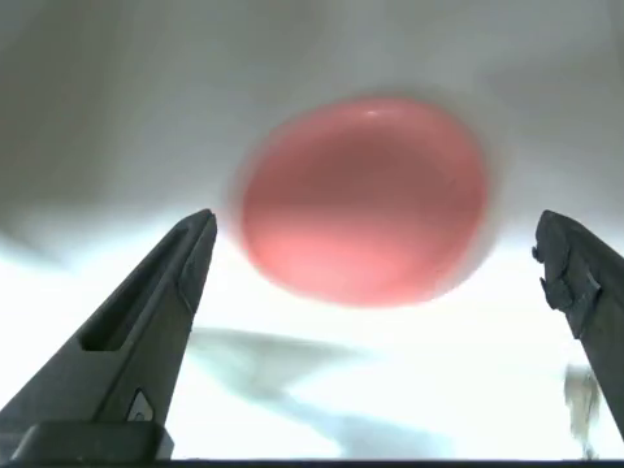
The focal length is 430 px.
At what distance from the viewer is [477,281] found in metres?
0.226

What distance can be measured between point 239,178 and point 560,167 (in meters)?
0.219

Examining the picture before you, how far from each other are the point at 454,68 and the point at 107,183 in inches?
11.80

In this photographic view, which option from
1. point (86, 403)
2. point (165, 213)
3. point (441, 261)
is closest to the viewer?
point (86, 403)

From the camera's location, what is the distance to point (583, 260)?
9.9 centimetres

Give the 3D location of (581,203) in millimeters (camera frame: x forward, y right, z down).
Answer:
(225, 152, -17)

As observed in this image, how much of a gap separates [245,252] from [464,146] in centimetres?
16.2

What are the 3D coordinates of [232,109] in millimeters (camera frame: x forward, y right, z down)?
(374, -68, -107)

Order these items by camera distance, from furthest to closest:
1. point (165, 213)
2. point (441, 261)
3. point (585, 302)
1. point (165, 213)
2. point (441, 261)
3. point (585, 302)

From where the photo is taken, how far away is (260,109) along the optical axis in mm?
363

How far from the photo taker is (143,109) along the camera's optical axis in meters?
0.415

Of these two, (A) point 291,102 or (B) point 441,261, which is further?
(A) point 291,102

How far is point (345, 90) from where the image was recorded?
34.5 centimetres

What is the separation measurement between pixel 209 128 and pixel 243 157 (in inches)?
2.20

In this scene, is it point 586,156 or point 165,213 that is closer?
point 586,156

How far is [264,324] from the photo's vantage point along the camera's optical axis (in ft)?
0.842

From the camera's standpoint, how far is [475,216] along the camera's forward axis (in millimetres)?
245

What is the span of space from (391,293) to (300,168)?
0.117 m

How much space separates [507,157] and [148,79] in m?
0.354

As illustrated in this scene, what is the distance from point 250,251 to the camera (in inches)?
11.28

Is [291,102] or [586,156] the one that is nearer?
[586,156]

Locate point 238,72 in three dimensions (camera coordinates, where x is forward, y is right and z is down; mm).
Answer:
(401, -67, -149)

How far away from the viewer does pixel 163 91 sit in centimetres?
42.1
